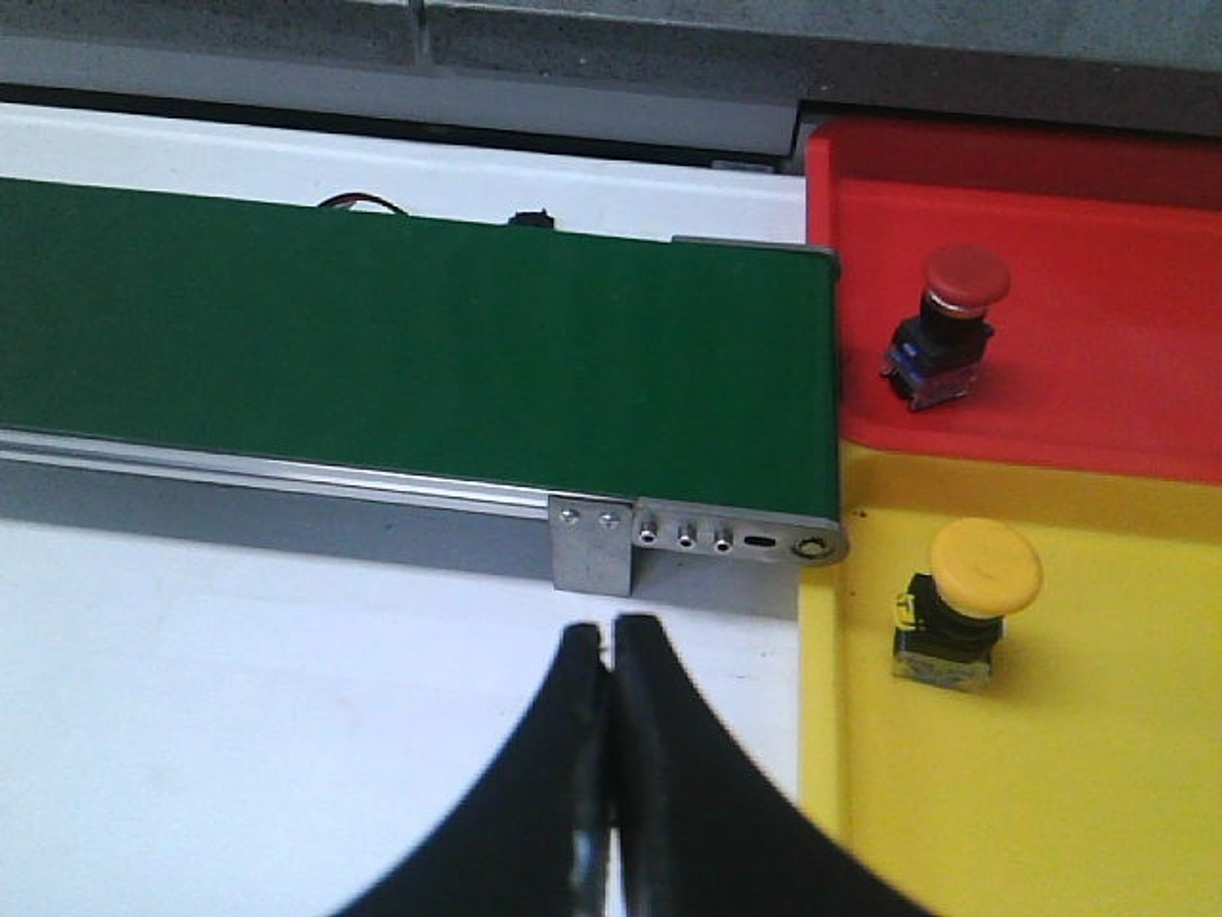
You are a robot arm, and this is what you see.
Turning the picture 90 degrees anticlockwise into portrait, which half would hold the yellow button seen at column 986, row 572, the bottom or top?
top
Suppose the planner mirrors the frame horizontally. Which side, right or left, holds the yellow button seen at column 986, row 572?
left
Moving sideways, through which edge could the red button seen at column 965, row 276 leave the frame after the shorter trip: right or left?
right
Hooking the red tray seen at column 1100, row 377 and towing it leftward across the picture would take it which way, away from the centre or toward the centre?
toward the centre
